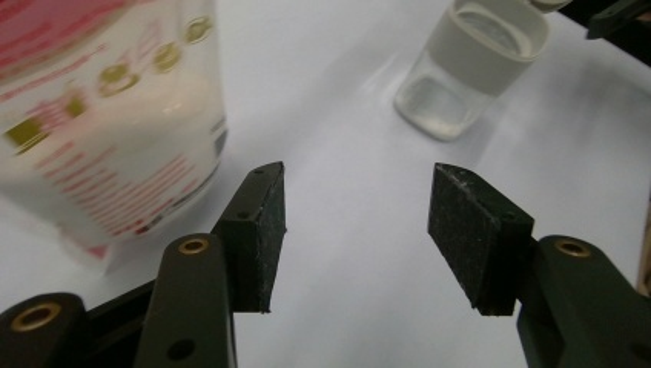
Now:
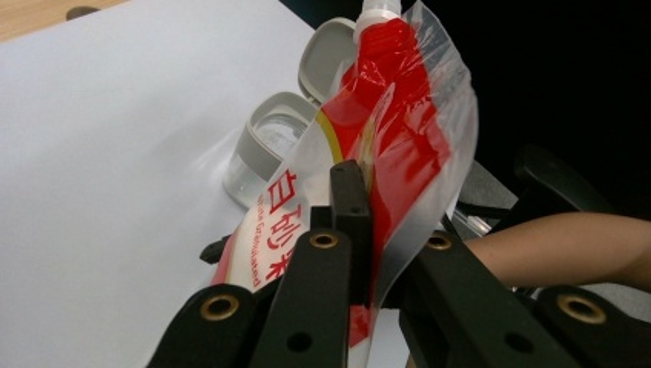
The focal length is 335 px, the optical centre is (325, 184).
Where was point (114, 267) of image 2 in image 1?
[306, 183]
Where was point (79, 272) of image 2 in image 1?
hidden
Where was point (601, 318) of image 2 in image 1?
on the gripper
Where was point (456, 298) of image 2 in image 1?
on the gripper
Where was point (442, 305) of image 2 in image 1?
on the gripper
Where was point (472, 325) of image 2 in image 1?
on the gripper
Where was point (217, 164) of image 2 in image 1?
[383, 88]
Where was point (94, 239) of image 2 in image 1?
[284, 156]
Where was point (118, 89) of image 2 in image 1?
[281, 19]
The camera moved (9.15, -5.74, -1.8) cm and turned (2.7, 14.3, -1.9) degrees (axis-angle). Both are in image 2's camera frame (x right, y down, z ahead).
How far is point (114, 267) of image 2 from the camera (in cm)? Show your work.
In image 1: (306, 183)
Lens distortion: small
With the camera's turn undone = (306, 183) rotated by (-2.7, -14.3, 1.9) degrees = (219, 197)
Shift in x = 219 - 114 = 105 px
Pixels from centre = 219 - 325 = -106 px
Depth = (focal length * move right - pixels from centre * move ahead) / shift = (335 * 9.15 - (-106) * (-1.8)) / 105 = (3065.25 - 190.8) / 105 = 2874.45 / 105 = 27.4 cm
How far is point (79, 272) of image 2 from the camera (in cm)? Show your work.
In image 1: hidden, so can't triangulate
Depth: about 25.6 cm
